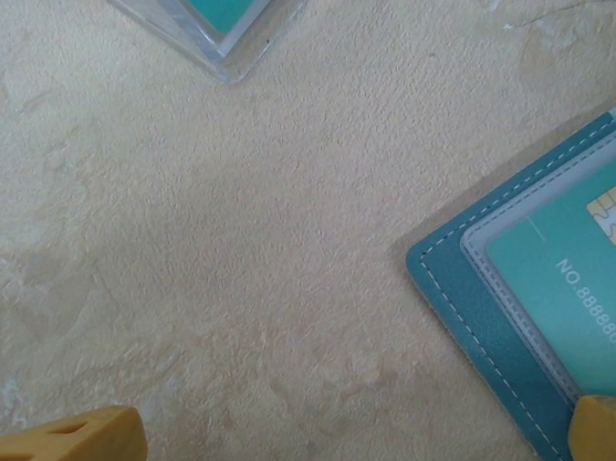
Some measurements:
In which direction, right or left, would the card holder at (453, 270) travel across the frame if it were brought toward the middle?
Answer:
left
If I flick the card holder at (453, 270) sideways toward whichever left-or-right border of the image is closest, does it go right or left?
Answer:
right
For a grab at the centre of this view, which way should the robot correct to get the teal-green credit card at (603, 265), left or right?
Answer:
right
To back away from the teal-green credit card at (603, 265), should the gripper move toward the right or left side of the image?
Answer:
left
